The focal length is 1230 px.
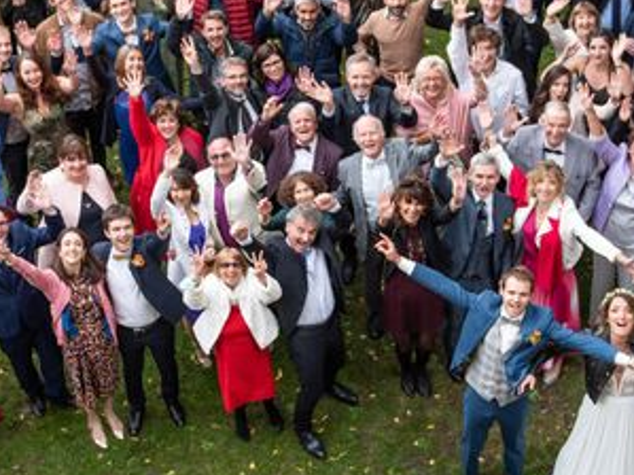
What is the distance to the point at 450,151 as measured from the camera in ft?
28.8

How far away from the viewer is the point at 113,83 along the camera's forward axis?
34.4 feet

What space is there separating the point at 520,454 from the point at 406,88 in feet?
9.97

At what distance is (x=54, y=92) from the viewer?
1012cm

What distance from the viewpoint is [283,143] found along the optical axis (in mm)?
9202

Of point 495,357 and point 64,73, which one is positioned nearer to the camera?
point 495,357

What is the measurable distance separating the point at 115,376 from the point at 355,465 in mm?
1856

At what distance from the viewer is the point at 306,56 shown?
10.3 m

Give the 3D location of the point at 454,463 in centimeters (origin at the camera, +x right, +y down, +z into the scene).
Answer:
(98, 161, 880)

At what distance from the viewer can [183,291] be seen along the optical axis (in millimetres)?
8434

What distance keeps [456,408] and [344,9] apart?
11.3 feet

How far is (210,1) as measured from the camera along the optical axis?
10.9 m

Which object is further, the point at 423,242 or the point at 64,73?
the point at 64,73

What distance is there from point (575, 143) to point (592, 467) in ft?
7.87

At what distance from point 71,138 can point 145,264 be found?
1.17m

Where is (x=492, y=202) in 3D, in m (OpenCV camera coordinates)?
(1.22, -0.24, 8.57)

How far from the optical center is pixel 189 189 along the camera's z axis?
28.2ft

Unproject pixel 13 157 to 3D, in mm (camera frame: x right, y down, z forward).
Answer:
(-2533, -664, 10168)

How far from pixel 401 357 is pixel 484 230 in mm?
1309

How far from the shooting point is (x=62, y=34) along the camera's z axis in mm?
10474

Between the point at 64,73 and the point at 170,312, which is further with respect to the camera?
the point at 64,73
